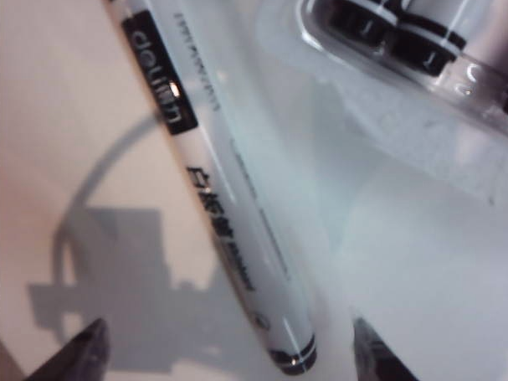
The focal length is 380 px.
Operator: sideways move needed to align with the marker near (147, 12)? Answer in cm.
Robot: left: 1.8 cm
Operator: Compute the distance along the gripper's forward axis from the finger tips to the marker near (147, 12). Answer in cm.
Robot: about 2.8 cm
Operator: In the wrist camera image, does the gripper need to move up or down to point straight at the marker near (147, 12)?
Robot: up
